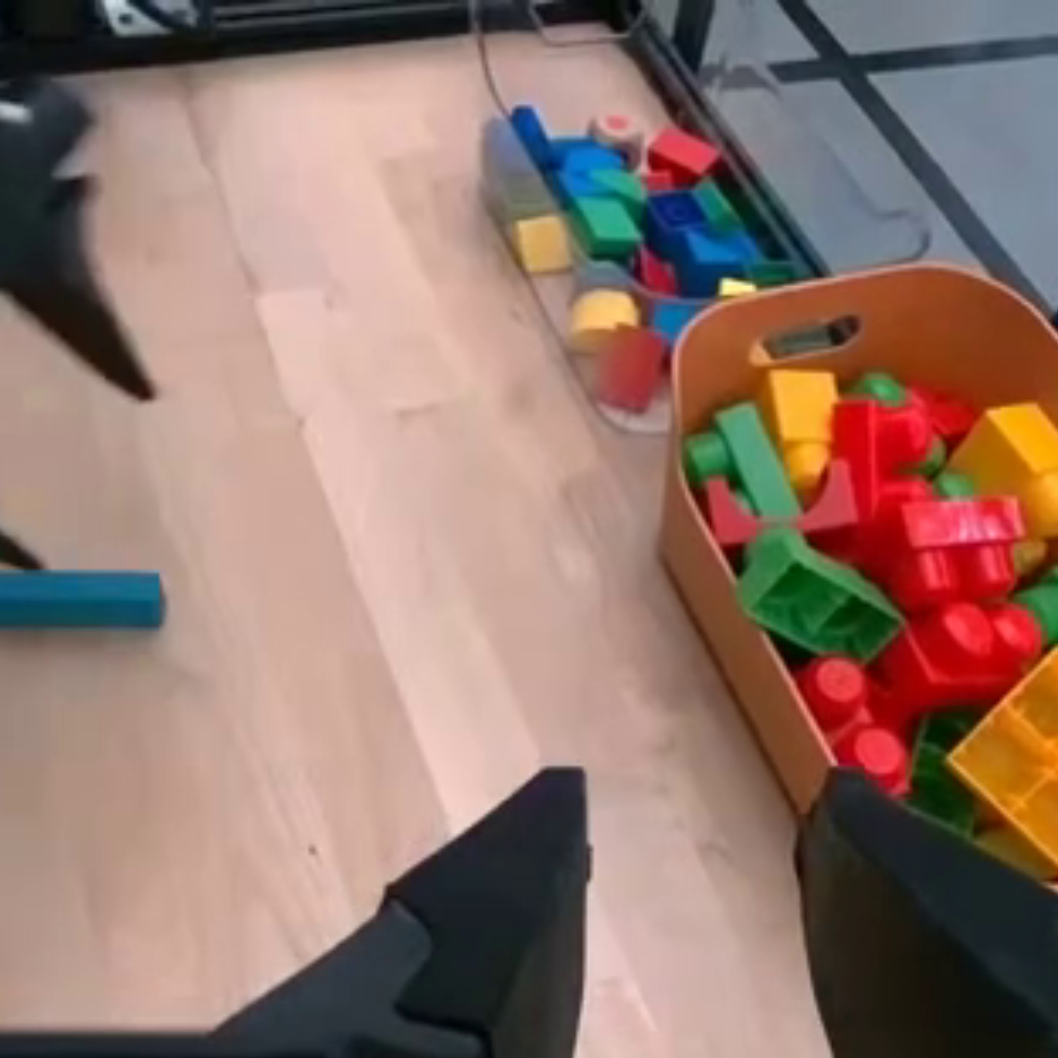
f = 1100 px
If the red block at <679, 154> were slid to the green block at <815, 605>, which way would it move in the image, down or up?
down
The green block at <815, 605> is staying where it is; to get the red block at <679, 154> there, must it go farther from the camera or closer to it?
closer
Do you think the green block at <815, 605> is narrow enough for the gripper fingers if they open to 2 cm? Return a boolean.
false
